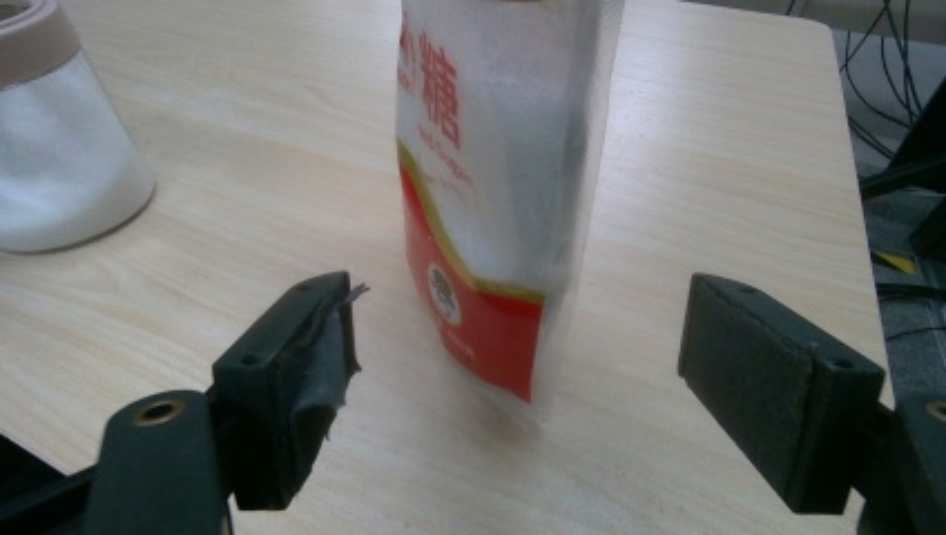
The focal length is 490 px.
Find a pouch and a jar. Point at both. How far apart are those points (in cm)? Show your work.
Pouch: at (491, 190), depth: about 11.4 cm
Jar: at (61, 143), depth: about 20.5 cm
Difference across the image: about 18.3 cm
Depth difference = 20.5 - 11.4 = 9.1 cm
Straight-line distance = sqrt(difference across the image^2 + depth difference^2) = sqrt(18.3^2 + 9.1^2) = 20.4 cm
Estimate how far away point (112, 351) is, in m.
0.19
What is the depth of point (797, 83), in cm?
35.6
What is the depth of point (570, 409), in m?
0.17
